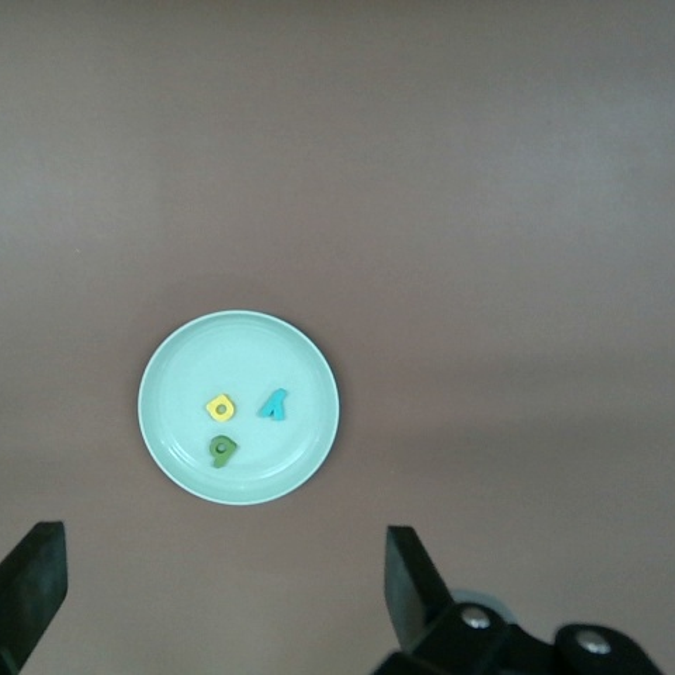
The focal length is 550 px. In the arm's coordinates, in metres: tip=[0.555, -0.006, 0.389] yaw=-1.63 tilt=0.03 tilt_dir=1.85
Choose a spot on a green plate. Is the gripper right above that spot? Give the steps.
Green plate: pixel (239, 355)
Going straight down, the gripper lands at: (263, 350)
Offset right in the image ~ -0.025 m
Offset up in the image ~ -0.004 m
Image right, in the arm's axes = (cos(yaw), sin(yaw)) = (cos(-1.63), sin(-1.63)) = (-0.059, -0.998)
Image up, in the arm's axes = (-sin(yaw), cos(yaw)) = (0.998, -0.059)
Move = offset right * image right + offset up * image up = -0.025 * (-0.059, -0.998) + (-0.004) * (0.998, -0.059) = (-0.003, 0.025) m
Goal = tip + move = (0.555, -0.006) + (-0.003, 0.025) = (0.552, 0.019) m
Distance to move = sqrt((-0.003)**2 + 0.025**2) = 0.025 m
Lined up (within 0.02 m)? 0.025 >= 0.02, so no
